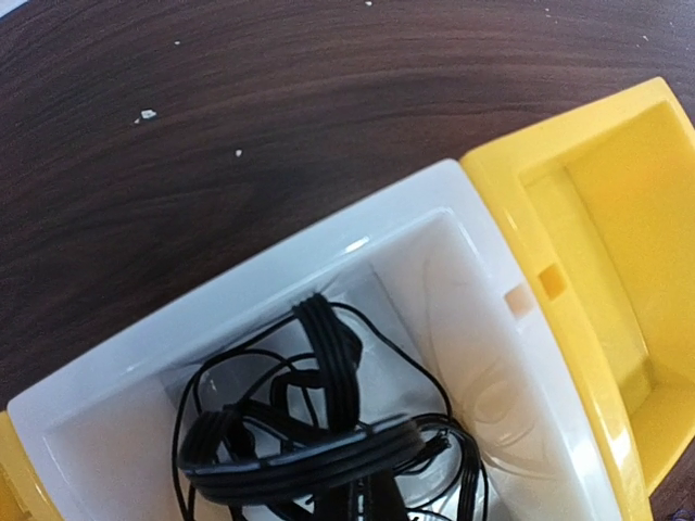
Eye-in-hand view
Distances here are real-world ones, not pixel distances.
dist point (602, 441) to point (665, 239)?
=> 0.11 m
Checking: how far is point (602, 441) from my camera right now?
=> 0.07 m
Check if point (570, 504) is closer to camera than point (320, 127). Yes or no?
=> yes
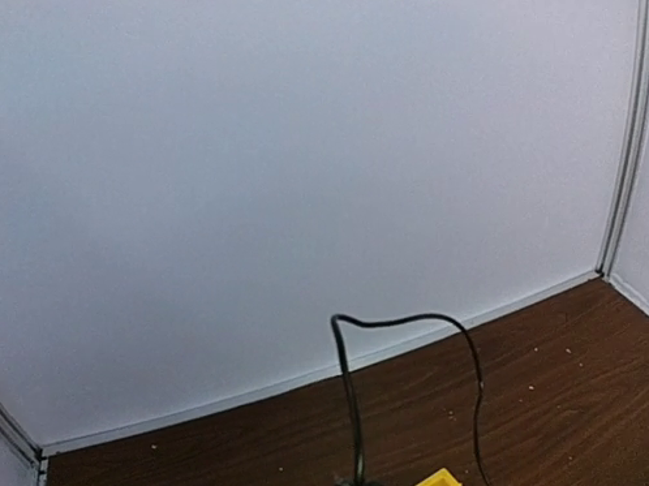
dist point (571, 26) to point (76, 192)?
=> 0.72 m
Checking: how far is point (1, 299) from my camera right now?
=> 0.47 m
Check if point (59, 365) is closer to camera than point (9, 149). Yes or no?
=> no
